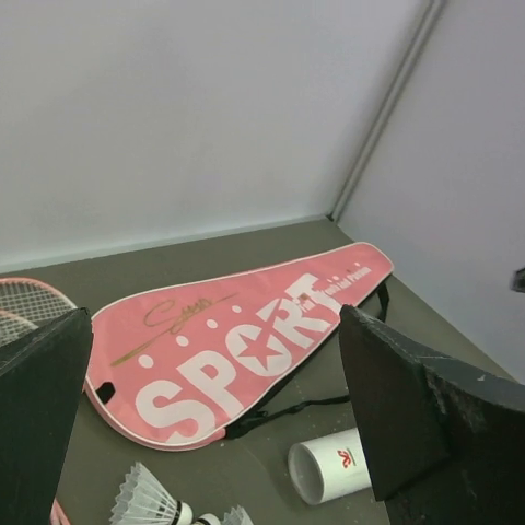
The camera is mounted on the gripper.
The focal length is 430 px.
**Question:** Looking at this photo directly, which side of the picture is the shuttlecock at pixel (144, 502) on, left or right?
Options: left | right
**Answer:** left

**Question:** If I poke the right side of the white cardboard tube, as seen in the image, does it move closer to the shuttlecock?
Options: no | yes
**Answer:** yes

